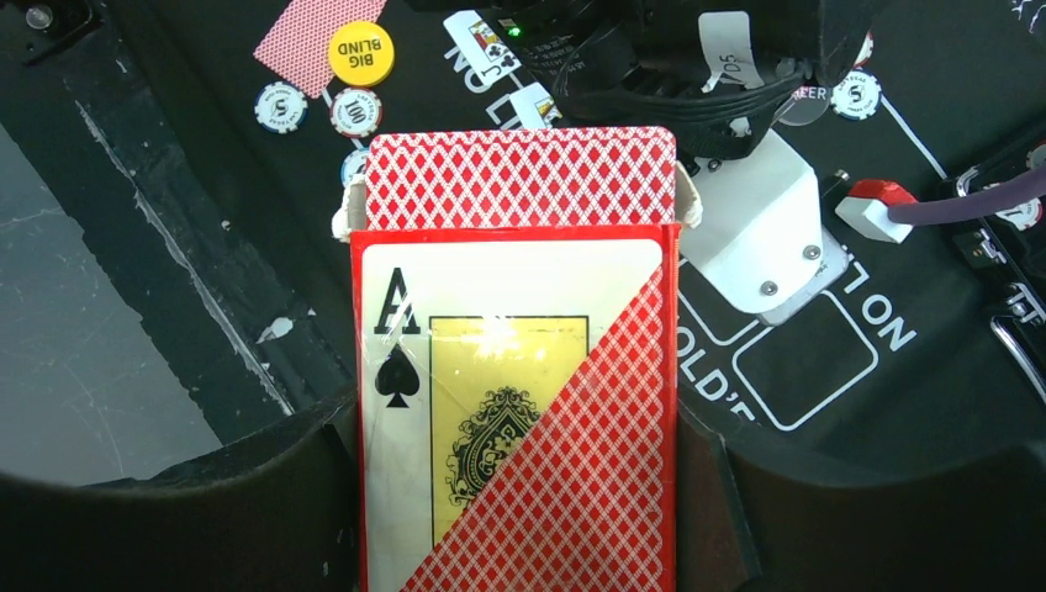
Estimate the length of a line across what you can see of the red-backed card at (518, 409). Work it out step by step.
Physical span ≈ 6.1 cm
Edge pixels: (361, 413), (675, 407)
Apparent span = √((675 − 361)² + (413 − 407)²) = 314 px
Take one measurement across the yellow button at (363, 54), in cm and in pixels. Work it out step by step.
Physical span ≈ 5.0 cm
Edge pixels: (328, 54), (394, 54)
Apparent span = 394 − 328 = 66 px
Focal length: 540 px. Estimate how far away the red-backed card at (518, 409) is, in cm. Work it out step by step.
Distance = focal length × physical span / apparent span = 540 × 6.1 / 314 = 10.5 cm
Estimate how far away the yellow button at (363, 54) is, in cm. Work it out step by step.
Distance = focal length × physical span / apparent span = 540 × 5.0 / 66 = 40.9 cm
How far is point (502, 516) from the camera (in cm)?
10.4
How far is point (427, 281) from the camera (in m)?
0.106
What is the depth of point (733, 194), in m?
0.208
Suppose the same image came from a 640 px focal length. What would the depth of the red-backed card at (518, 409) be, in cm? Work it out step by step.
Distance = focal length × physical span / apparent span = 640 × 6.1 / 314 = 12.4 cm
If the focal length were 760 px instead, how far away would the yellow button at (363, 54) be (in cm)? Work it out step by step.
Distance = focal length × physical span / apparent span = 760 × 5.0 / 66 = 57.6 cm
